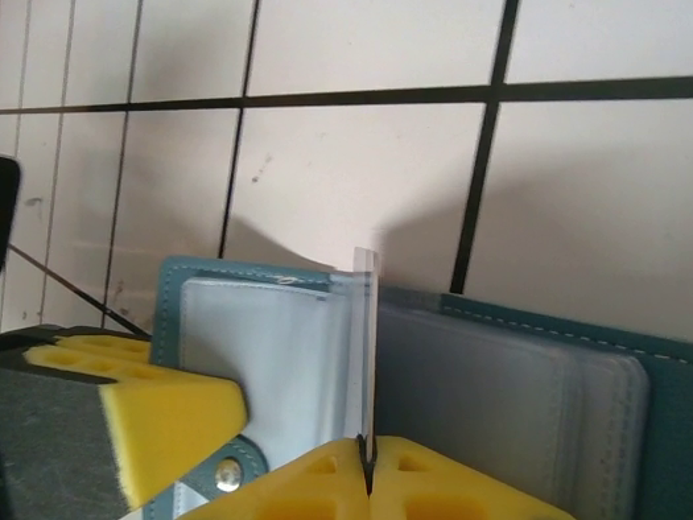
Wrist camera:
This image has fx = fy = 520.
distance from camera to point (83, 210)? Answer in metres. 0.292
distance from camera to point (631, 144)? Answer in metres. 0.095
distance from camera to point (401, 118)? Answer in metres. 0.134
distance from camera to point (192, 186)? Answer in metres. 0.208
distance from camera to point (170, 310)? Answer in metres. 0.162
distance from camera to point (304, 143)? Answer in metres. 0.160
